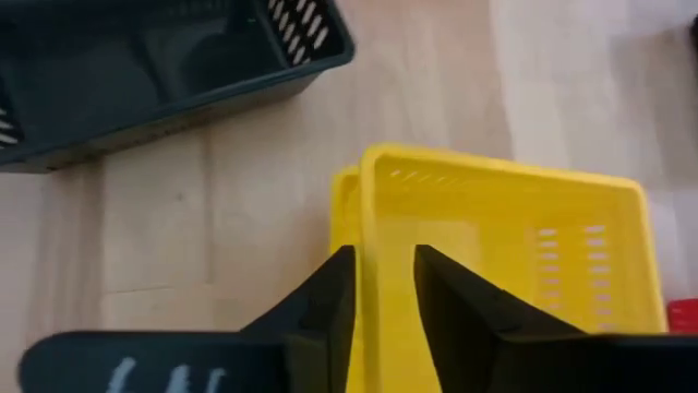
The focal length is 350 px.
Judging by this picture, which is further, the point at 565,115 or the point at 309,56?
the point at 565,115

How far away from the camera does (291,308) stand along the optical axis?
0.215 ft

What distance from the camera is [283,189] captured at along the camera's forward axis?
18.5cm

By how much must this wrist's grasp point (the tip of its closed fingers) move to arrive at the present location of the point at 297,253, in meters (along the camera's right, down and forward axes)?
(-0.037, 0.009, 0.072)

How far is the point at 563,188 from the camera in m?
0.158

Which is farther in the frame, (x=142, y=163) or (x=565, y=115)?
(x=565, y=115)

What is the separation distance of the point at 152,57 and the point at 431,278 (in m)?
0.176

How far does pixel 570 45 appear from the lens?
0.263m

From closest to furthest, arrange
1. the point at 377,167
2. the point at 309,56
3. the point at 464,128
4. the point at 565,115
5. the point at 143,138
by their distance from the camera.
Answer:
1. the point at 377,167
2. the point at 143,138
3. the point at 309,56
4. the point at 464,128
5. the point at 565,115

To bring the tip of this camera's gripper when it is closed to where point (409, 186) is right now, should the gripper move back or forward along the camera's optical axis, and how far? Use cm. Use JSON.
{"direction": "forward", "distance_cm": 4.1}

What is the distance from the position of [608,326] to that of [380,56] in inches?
7.41

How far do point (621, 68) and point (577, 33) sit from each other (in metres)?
0.046

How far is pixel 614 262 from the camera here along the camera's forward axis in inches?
6.60

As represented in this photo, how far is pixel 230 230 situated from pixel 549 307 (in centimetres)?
17.6

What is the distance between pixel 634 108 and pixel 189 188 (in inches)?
12.54

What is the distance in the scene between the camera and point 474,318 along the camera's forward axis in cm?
6.5

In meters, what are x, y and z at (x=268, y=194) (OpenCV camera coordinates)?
(-0.042, -0.003, 0.182)

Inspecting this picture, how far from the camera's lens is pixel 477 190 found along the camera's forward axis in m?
0.158

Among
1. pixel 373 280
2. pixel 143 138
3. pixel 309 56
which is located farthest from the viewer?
pixel 309 56

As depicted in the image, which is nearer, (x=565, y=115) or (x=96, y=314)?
(x=96, y=314)

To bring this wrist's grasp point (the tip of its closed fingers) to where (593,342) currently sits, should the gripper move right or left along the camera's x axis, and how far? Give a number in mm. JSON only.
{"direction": "right", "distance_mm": 16}

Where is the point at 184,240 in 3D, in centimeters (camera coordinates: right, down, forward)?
(-7.8, 1.9, 16.8)

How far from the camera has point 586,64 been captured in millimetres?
264

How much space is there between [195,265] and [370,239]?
102 millimetres

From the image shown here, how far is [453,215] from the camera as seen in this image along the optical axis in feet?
0.619

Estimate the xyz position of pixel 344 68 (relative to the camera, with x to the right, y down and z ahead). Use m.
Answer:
(-0.003, -0.077, 0.208)

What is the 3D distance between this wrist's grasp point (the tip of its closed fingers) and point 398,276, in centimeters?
8.1
